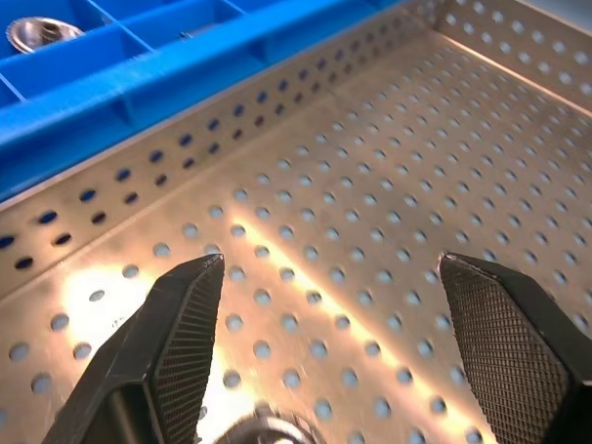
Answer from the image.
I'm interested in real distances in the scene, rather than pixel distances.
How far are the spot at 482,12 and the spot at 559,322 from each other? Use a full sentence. The distance separating the spot at 482,12 and the spot at 559,322 is roughly 30.3 centimeters.
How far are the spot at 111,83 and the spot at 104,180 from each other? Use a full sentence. The distance separating the spot at 111,83 and the spot at 104,180 is roughly 3.8 centimeters.
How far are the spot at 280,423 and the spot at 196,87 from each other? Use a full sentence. The distance separating the spot at 280,423 and the spot at 196,87 is roughly 15.2 centimeters.
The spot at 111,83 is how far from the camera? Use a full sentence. The range from the camera to the spot at 111,83 is 14.9 centimeters.
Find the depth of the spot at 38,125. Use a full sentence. The distance from the camera to the spot at 38,125 is 13.2 centimeters.
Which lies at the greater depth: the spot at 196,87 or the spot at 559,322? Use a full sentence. Given the spot at 196,87 and the spot at 559,322, the farther one from the lens is the spot at 196,87.
